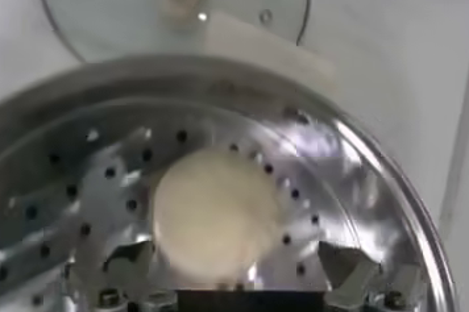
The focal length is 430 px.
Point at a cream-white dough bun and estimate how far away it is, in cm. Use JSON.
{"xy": [215, 213], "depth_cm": 23.3}
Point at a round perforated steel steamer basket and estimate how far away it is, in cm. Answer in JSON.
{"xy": [29, 233], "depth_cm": 24.5}
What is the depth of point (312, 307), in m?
0.153
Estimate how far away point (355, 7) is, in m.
0.497
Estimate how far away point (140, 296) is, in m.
0.149
